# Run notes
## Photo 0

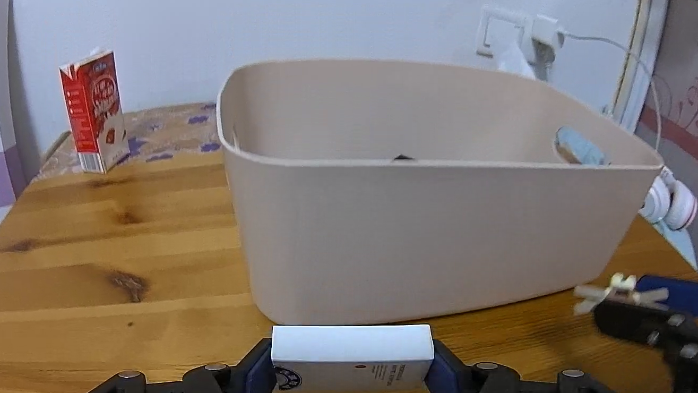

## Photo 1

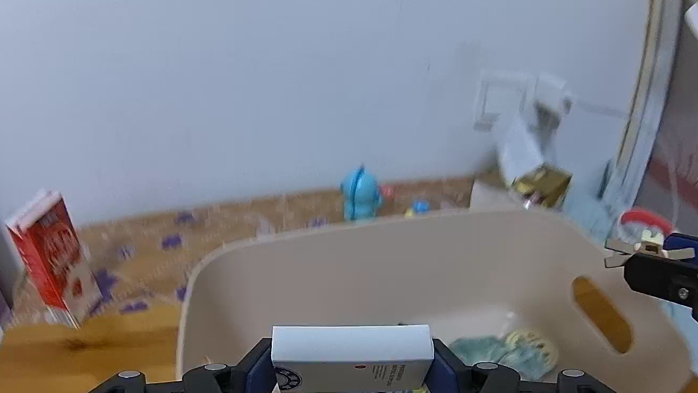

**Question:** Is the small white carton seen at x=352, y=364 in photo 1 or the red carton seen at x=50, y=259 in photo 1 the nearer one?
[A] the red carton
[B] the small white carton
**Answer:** [B] the small white carton

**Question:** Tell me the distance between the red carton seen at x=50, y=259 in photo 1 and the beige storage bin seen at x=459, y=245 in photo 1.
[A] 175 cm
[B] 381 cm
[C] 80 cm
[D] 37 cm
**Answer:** [D] 37 cm

